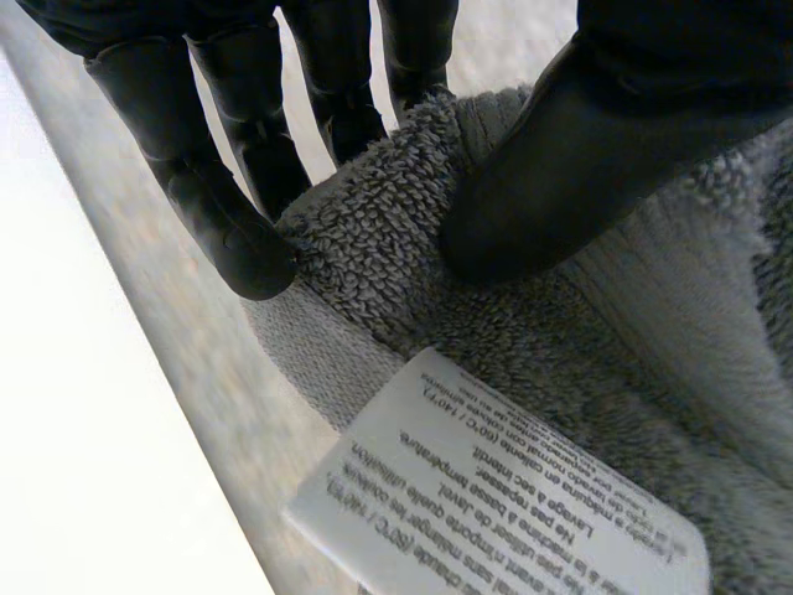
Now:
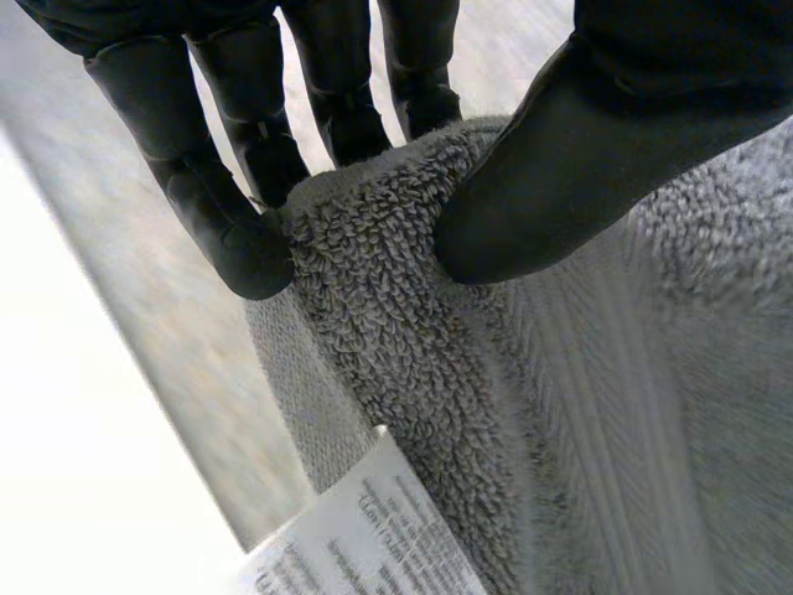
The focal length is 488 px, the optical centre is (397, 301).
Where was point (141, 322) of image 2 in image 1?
[119, 226]
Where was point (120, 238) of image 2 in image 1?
[102, 135]
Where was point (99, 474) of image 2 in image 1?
[68, 370]
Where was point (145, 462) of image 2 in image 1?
[115, 365]
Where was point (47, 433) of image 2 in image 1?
[16, 325]
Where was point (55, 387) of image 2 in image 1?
[25, 280]
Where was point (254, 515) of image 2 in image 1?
[220, 425]
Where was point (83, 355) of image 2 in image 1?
[56, 251]
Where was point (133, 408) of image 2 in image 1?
[105, 310]
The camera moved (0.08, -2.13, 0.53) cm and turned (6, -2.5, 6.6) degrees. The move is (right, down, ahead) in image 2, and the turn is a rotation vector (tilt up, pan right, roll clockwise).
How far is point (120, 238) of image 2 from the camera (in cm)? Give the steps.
Same point in image 1: (102, 135)
Lens distortion: small
With the camera's turn undone = (102, 135) rotated by (-6, 2.5, -6.6) degrees = (124, 225)
Disparity in y = 225 - 238 = -13 px
Pixels from centre = 225 - 301 = -76 px
Depth = (focal length · move down - pixels from centre · move ahead) / disparity = (488 · (-2.13) - (-76) · 0.53) / (-13) = (-1039.44 - (-40.28)) / (-13) = -999.16 / (-13) = 76.9 cm
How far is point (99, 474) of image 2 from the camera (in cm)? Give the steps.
Same point in image 1: (68, 370)
Lens distortion: small
With the camera's turn undone = (68, 370) rotated by (-6, 2.5, -6.6) degrees = (103, 457)
Disparity in y = 457 - 474 = -17 px
Pixels from centre = 457 - 301 = 156 px
Depth = (focal length · move down - pixels from centre · move ahead) / disparity = (488 · (-2.13) - 156 · 0.53) / (-17) = (-1039.44 - 82.68) / (-17) = -1122.12 / (-17) = 66.0 cm
